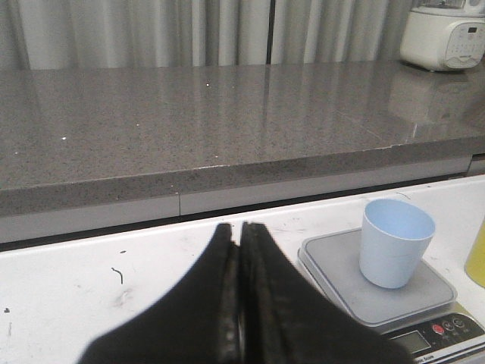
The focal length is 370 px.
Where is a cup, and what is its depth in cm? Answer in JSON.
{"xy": [410, 227], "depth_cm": 42.9}
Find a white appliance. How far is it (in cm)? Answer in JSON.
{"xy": [443, 37], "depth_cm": 110.3}
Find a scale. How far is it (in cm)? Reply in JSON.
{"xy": [420, 315], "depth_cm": 41.1}
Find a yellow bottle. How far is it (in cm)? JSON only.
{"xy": [474, 262], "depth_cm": 50.7}
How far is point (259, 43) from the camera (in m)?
1.174
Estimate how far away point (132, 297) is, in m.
0.456
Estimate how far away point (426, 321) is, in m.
0.413
